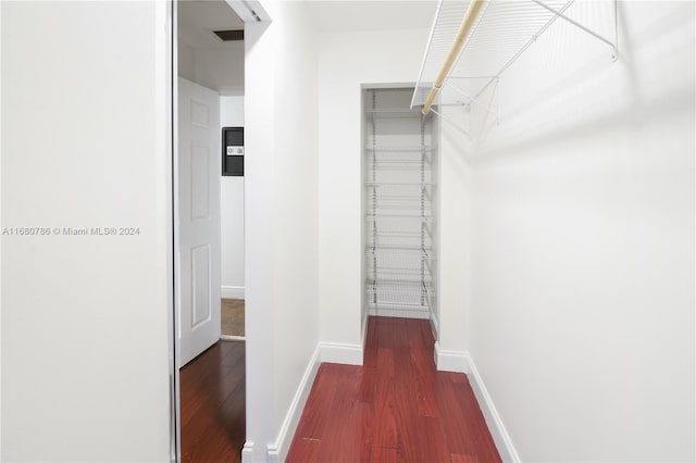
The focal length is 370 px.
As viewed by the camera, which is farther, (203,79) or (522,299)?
(203,79)

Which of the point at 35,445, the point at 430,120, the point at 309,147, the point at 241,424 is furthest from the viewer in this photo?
the point at 430,120

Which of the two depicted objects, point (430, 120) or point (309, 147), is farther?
point (430, 120)

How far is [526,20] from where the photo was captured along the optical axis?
123 centimetres

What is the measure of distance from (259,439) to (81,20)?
1686 millimetres

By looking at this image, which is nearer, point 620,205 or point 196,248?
point 620,205

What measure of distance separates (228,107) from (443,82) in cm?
321

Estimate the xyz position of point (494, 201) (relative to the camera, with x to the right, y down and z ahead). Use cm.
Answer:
(77, -16, 194)

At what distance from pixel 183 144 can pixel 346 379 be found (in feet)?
6.62

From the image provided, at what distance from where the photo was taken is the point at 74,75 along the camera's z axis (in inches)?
19.2

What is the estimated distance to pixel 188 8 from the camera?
2.42 m

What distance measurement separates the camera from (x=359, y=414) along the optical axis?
2104 mm

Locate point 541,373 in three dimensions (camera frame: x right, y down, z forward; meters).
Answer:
(0.69, 0.51, 1.31)

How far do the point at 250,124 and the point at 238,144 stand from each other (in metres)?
2.59

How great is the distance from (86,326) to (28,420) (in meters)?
0.13

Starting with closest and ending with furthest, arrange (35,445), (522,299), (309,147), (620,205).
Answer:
1. (35,445)
2. (620,205)
3. (522,299)
4. (309,147)

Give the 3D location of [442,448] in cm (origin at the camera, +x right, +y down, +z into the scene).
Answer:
(47, 108, 183)

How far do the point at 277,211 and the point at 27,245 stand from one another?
125 cm

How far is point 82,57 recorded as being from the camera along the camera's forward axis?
0.50 meters

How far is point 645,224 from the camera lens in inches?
30.5

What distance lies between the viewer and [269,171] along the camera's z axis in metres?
1.60

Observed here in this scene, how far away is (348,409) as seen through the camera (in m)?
2.16

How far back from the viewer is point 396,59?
2.61m
